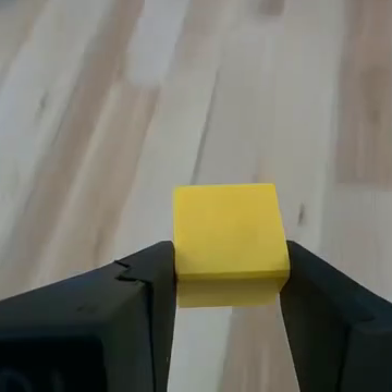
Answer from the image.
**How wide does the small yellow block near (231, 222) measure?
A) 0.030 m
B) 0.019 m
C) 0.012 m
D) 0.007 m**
A

